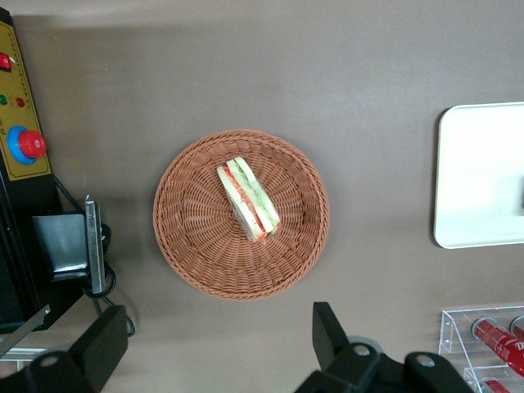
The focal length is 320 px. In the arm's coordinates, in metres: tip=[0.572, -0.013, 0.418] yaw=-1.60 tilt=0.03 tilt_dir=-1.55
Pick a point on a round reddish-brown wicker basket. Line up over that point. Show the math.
Round reddish-brown wicker basket: pixel (177, 237)
Going straight down, the gripper lands at: (248, 200)
Offset right in the picture ≈ -0.127 m
Offset up in the picture ≈ -0.076 m
Picture right, in the arm's axes = (cos(yaw), sin(yaw)) = (cos(-1.60), sin(-1.60)) = (-0.029, -1.000)
Picture up, in the arm's axes = (-sin(yaw), cos(yaw)) = (1.000, -0.029)
Move = offset right * picture right + offset up * picture up = -0.127 * (-0.029, -1.000) + (-0.076) * (1.000, -0.029) = (-0.072, 0.129) m
Goal = tip + move = (0.572, -0.013) + (-0.072, 0.129) = (0.500, 0.116) m
Distance to move = sqrt((-0.072)^2 + 0.129^2) = 0.148 m
Lined up already (within 0.02 m)? 0.148 >= 0.02, so no
